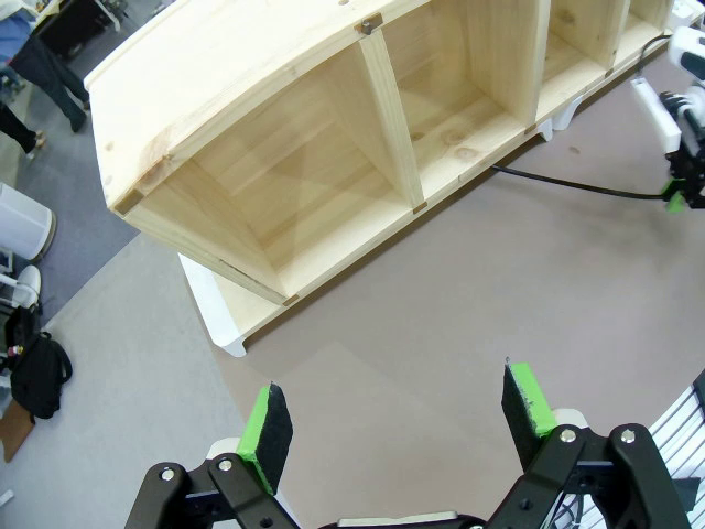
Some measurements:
<question>Point (56, 335) and point (402, 39): which of them is farther from the lens?</question>
<answer>point (56, 335)</answer>
<question>What's the camera depth reading for point (454, 430) in cm?</question>
<answer>43.8 centimeters</answer>
<question>Need depth of point (63, 489) from the camera. Report lengths in cm.</question>
<answer>156.9 centimeters</answer>
<question>Estimate the real-world distance between point (56, 335) and point (402, 39). Report lengths in cm.</question>
<answer>237.9 centimeters</answer>
<question>Let me know the depth of point (434, 506). Report lengths in cm.</question>
<answer>41.4 centimeters</answer>
<question>Checking: how far is point (187, 234) from my camera right now in cm?</question>
<answer>29.1 centimeters</answer>
